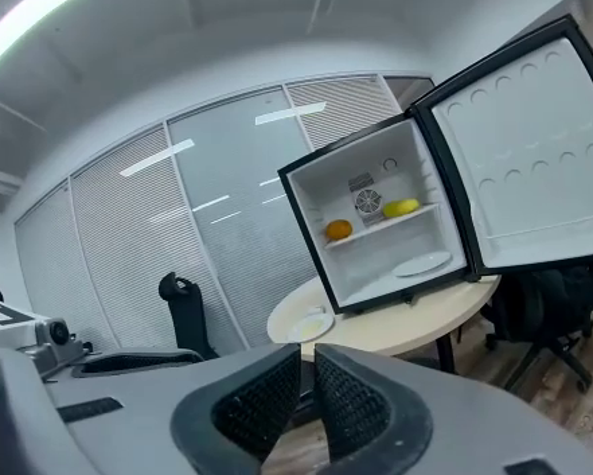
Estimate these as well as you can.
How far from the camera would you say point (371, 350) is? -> The camera is 38.0 centimeters from point (371, 350).
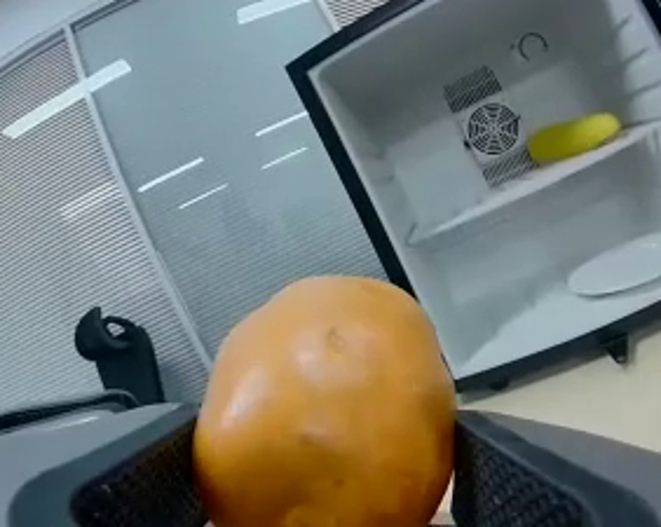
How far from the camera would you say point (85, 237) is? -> The camera is 126.6 centimeters from point (85, 237).
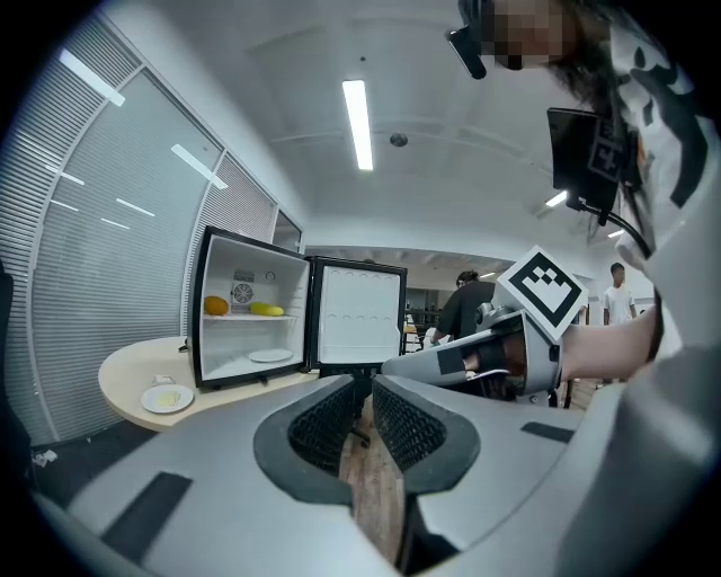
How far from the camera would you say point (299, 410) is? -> The camera is 6.3 centimeters from point (299, 410).
